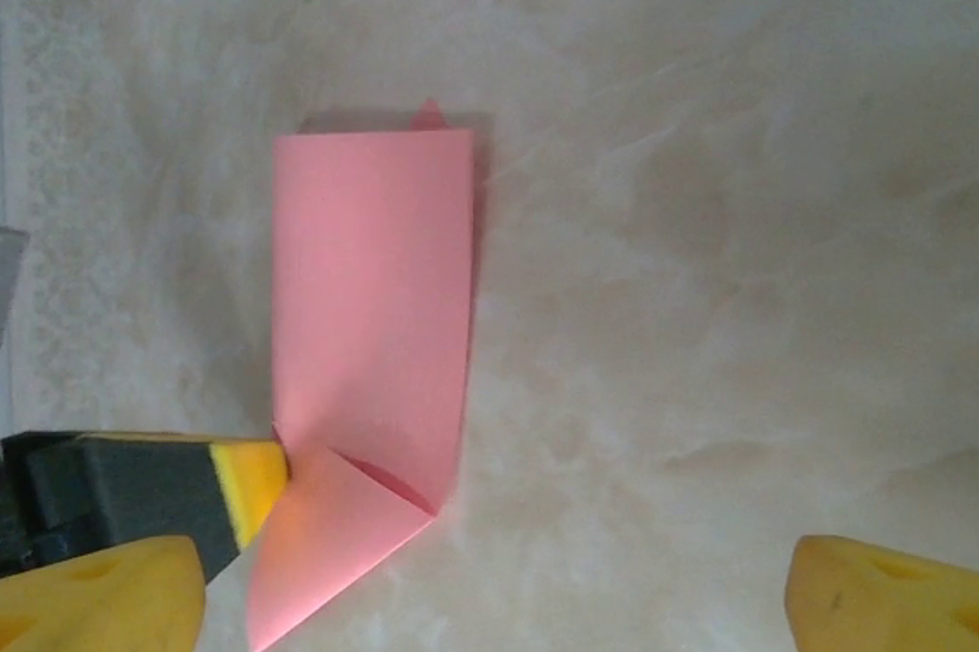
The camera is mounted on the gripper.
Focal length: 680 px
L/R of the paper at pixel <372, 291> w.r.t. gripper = Left
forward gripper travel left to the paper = 5 in
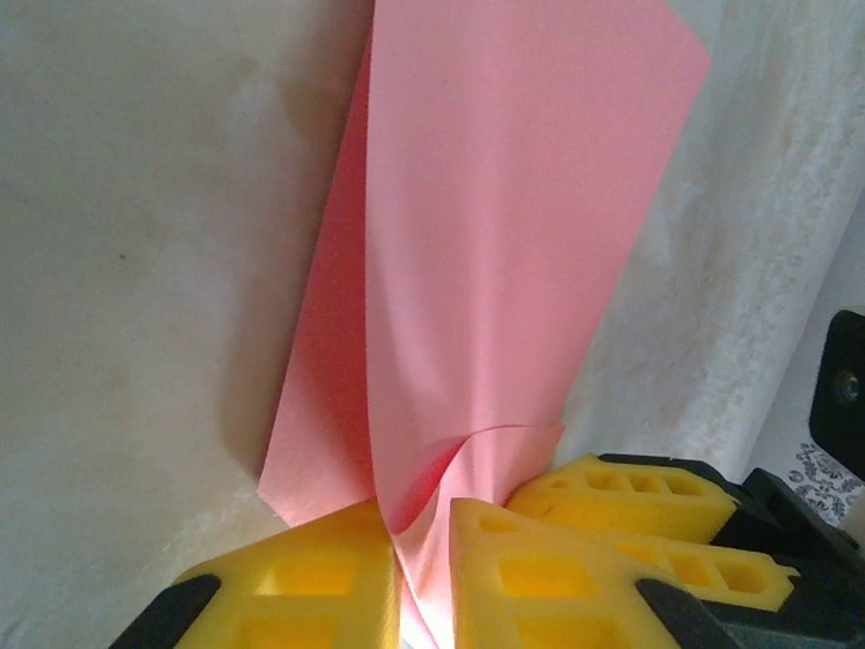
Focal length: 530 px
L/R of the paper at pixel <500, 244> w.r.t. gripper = Right
